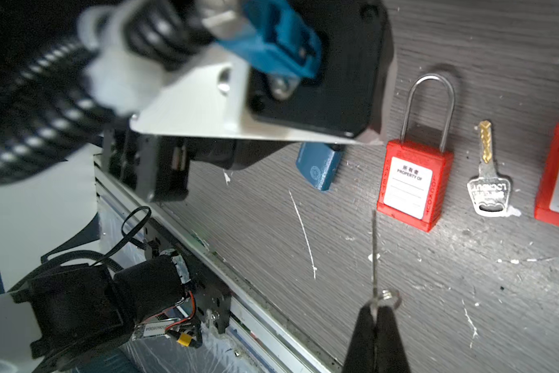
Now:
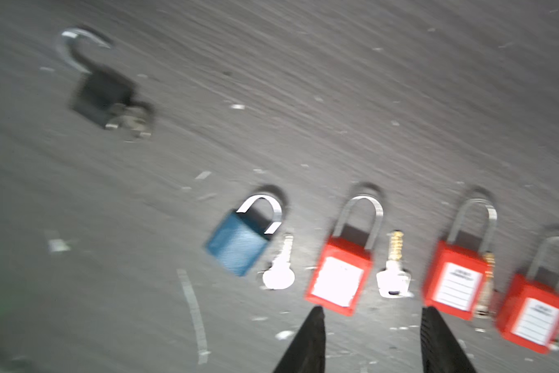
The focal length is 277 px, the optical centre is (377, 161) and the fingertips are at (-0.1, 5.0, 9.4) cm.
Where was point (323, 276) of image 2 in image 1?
[392, 183]
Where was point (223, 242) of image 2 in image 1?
[304, 156]
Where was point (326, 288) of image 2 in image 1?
[398, 198]
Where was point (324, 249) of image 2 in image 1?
[387, 151]
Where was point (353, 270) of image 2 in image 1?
[423, 172]
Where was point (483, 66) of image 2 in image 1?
out of view
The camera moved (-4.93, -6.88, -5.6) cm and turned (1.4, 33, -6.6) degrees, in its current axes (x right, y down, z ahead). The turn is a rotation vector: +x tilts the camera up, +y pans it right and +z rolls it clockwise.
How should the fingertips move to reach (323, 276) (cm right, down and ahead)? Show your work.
In image 1: (392, 183)
Lens distortion: small
With the camera's turn undone = (392, 183) rotated by (-1.4, -33, 6.6) degrees = (214, 185)
Disparity in x = 214 − 323 = -109 px
Pixels from centre = 214 − 377 = -163 px
Depth = (focal length × move right − pixels from centre × move ahead) ÷ disparity = (277 × (-4.93) − (-163) × (-5.6)) ÷ (-109) = (-1365.61 − 912.8) ÷ (-109) = -2278.41 ÷ (-109) = 20.9 cm
Right of the camera ≈ -4.0 cm
Down from the camera ≈ 8.1 cm
Offset = (right, down, depth) − fingertips = (-4.0, 8.1, 20.9) − (-0.1, 5.0, 9.4) = (-3.9, 3.1, 11.5) cm
If I closed now, would that point be between the fingertips? no
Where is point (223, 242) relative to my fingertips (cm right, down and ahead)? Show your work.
In image 1: (304, 156)
Lens distortion: small
With the camera's turn undone = (304, 156) rotated by (-1.4, -33, 6.6) degrees = (74, 138)
Disparity in x = 74 − 223 = -149 px
Pixels from centre = 74 − 377 = -303 px
Depth = (focal length × move right − pixels from centre × move ahead) ÷ disparity = (277 × (-4.93) − (-303) × (-5.6)) ÷ (-149) = (-1365.61 − 1696.8) ÷ (-149) = -3062.41 ÷ (-149) = 20.6 cm
Right of the camera ≈ -11.4 cm
Down from the camera ≈ 5.6 cm
Offset = (right, down, depth) − fingertips = (-11.4, 5.6, 20.6) − (-0.1, 5.0, 9.4) = (-11.3, 0.6, 11.2) cm
If I closed now, would that point be between the fingertips? no
